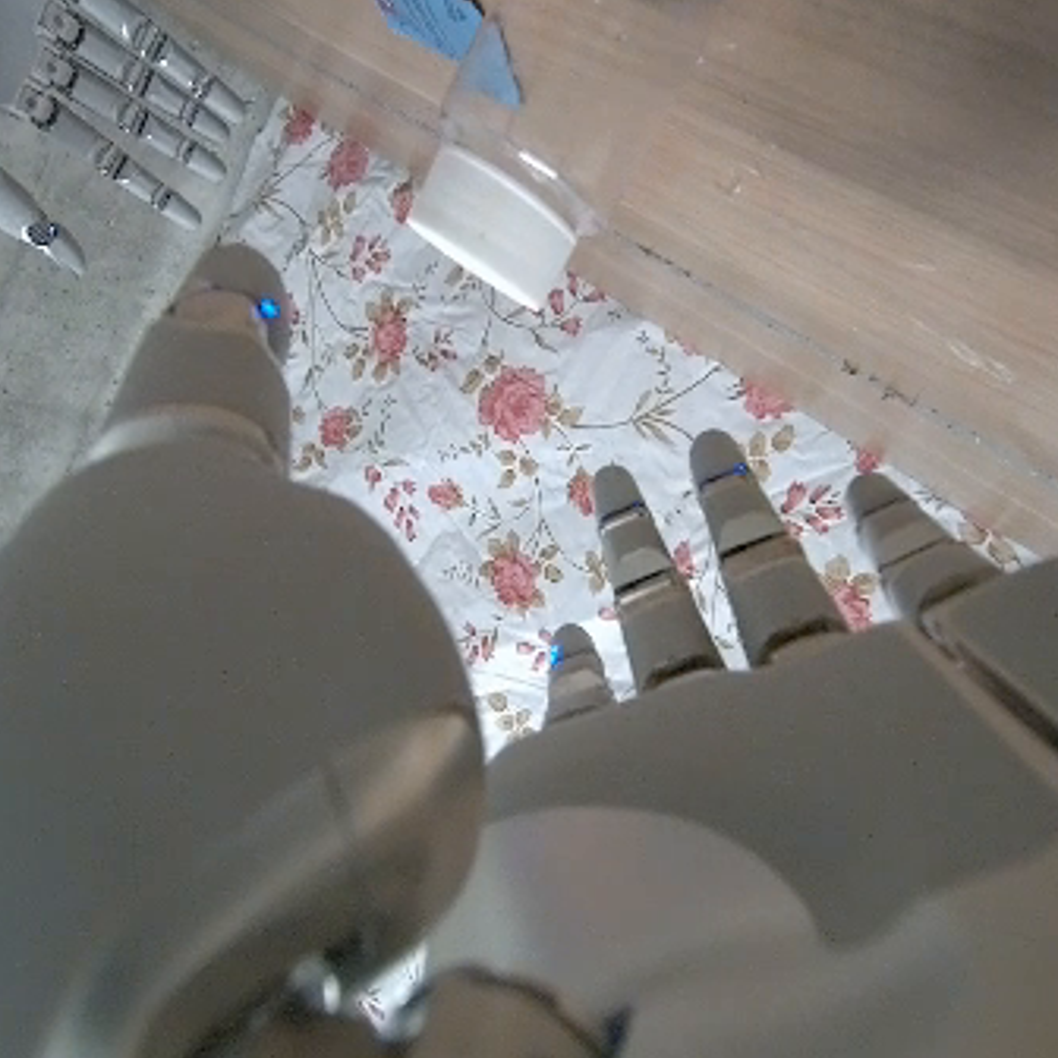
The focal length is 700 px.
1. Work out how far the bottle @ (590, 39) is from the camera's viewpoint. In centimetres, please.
Around 15 centimetres.
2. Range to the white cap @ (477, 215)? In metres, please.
Around 0.15 metres.
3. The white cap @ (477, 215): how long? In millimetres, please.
Around 35 millimetres.
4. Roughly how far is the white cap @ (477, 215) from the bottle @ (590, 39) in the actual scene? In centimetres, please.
Around 4 centimetres.
